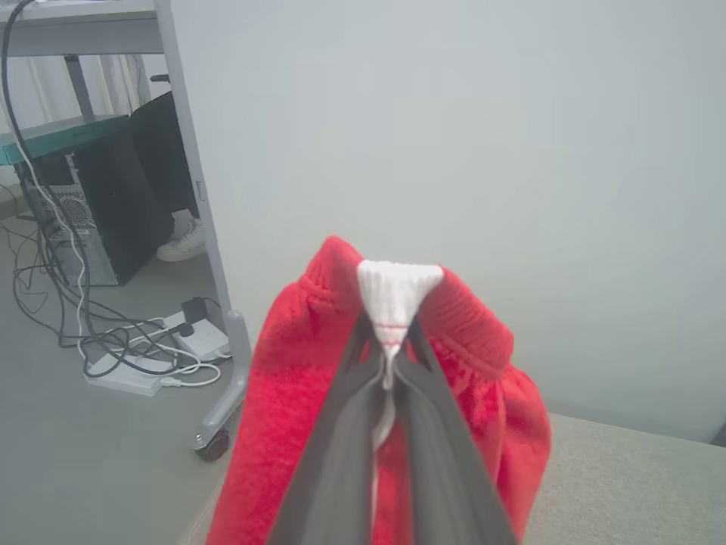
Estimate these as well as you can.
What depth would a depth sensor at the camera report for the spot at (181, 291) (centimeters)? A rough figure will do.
Approximately 134 cm.

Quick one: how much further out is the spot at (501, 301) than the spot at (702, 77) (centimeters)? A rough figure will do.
Approximately 19 cm.

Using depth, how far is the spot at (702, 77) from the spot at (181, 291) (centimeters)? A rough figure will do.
Approximately 142 cm.

